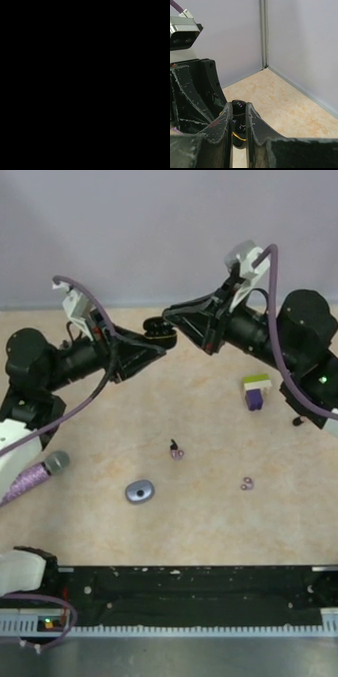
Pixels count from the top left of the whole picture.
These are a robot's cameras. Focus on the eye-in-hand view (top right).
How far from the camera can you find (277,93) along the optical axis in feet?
2.468

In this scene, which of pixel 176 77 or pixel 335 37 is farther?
pixel 335 37

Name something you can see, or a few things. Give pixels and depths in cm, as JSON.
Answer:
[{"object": "earbud", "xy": [238, 106], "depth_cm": 13.1}]

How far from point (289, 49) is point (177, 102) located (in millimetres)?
635

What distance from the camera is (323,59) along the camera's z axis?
0.609 meters

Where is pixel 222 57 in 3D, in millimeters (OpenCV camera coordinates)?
(-165, -138, 776)

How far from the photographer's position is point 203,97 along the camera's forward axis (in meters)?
0.238

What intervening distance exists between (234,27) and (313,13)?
1.166ft

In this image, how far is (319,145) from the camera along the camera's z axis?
0.033 metres

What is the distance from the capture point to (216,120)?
0.095 m

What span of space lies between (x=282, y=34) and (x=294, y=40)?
0.074 metres

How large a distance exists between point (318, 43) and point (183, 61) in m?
0.531

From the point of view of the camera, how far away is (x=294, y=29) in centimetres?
66.8

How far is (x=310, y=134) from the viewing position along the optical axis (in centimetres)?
58.1

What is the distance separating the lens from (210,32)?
0.671m

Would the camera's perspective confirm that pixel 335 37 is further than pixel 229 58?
No

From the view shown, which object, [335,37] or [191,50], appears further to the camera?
[335,37]

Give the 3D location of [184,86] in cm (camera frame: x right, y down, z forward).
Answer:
(-9.0, 0.3, 19.1)
